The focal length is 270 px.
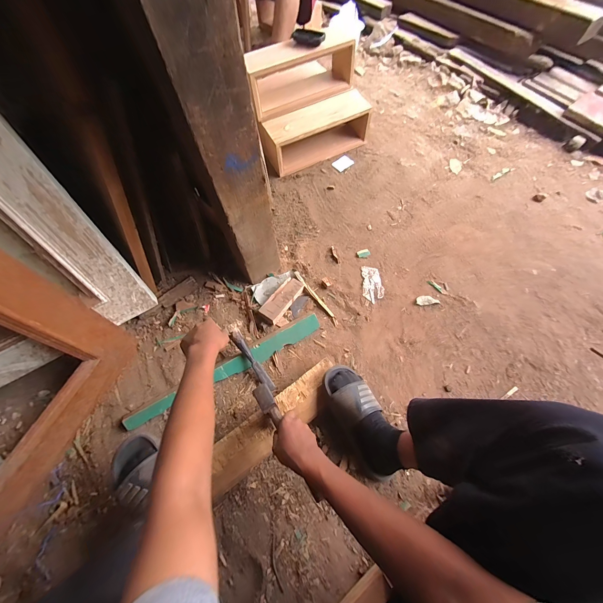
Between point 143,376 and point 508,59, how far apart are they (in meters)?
2.015

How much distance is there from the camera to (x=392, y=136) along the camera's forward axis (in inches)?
45.35

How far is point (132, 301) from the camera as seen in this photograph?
0.715 m

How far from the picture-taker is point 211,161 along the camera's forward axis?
465 millimetres

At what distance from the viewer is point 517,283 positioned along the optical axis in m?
0.835

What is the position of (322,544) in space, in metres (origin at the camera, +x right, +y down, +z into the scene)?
(0.045, 0.519, 0.576)

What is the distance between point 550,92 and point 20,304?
6.529 feet

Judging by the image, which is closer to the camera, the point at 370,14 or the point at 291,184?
the point at 291,184

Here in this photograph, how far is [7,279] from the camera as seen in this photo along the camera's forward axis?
476mm

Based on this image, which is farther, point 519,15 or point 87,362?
point 519,15

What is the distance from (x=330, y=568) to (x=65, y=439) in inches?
26.23

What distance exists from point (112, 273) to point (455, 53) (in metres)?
1.866

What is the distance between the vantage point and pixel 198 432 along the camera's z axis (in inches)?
12.40

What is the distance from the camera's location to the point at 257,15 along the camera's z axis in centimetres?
160.2

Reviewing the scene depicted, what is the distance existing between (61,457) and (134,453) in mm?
251

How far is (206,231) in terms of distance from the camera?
32.18 inches

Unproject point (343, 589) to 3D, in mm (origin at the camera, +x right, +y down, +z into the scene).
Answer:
(85, 581, 543)

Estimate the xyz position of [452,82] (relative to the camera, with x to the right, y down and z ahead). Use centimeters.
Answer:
(72.3, -104.8, 129.0)

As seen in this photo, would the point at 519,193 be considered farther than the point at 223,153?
Yes

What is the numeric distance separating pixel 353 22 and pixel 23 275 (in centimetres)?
181.7

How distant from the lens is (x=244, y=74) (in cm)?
39.7

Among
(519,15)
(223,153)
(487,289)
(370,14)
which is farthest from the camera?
(370,14)

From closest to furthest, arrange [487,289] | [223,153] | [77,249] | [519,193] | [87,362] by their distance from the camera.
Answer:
[223,153] → [77,249] → [87,362] → [487,289] → [519,193]
